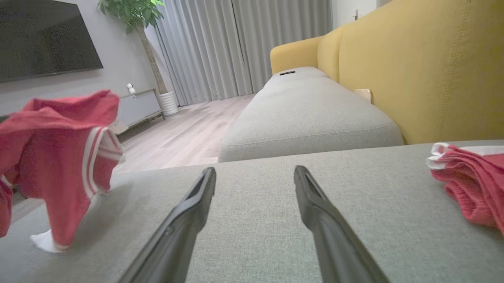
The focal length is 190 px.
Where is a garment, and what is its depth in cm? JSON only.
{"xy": [58, 157], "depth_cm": 23.6}
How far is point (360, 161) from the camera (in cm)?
31.4
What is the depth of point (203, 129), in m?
2.136
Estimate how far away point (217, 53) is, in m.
3.528
